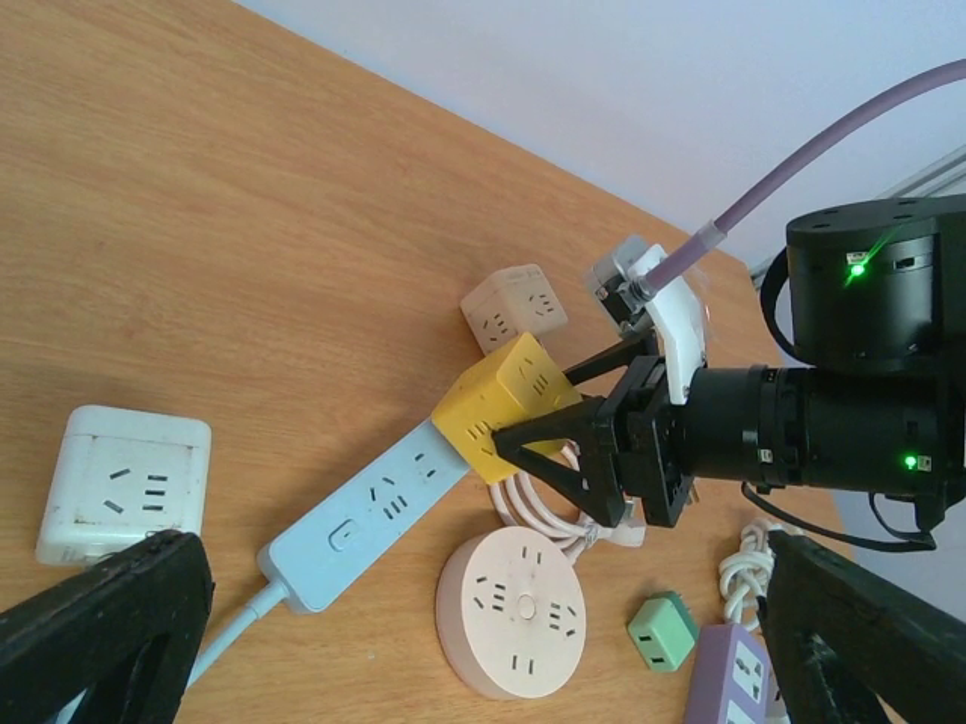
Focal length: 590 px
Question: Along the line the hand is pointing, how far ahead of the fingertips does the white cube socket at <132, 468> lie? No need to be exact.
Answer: ~13 centimetres

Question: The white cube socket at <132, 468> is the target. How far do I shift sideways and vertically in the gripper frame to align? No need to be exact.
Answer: 15 centimetres to the left, 8 centimetres down

